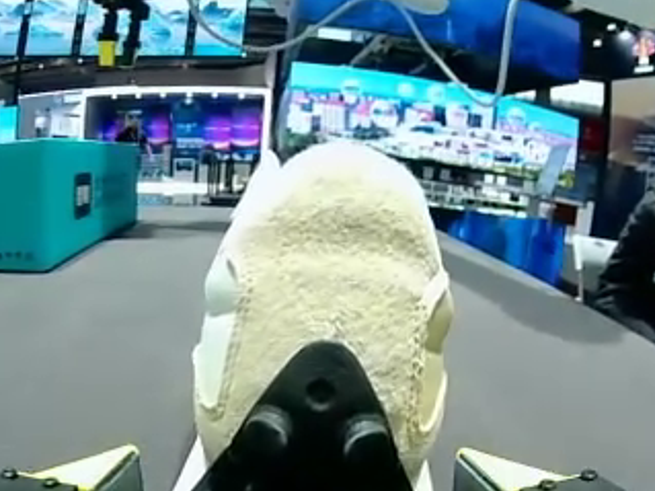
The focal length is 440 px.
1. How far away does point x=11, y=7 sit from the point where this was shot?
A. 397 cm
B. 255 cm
A. 397 cm
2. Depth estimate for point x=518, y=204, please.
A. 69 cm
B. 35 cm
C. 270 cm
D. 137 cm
C. 270 cm
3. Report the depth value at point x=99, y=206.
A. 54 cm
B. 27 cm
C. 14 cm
A. 54 cm
